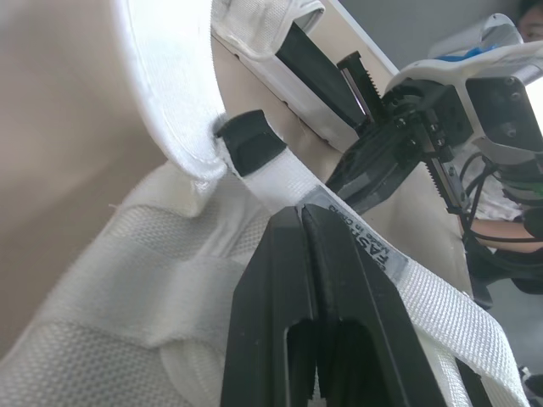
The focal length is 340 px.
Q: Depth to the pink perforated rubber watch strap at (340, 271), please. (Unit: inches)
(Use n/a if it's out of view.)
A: n/a
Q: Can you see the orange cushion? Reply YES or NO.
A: NO
Q: Distance from camera: which is greater, the white webbing strap at (424, 280) or the spot at pixel (69, 91)? (Use n/a if it's out of view.)
A: The spot at pixel (69, 91)
